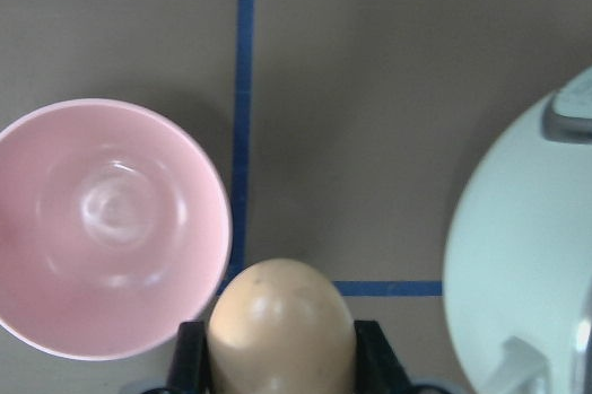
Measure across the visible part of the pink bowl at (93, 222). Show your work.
Real span ≈ 13.2 cm
Edge pixels: (93, 99), (93, 359)
Span in pixels = 359 - 99 = 260 px
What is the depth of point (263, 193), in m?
0.31
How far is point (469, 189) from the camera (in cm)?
31.2
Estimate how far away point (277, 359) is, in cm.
13.6
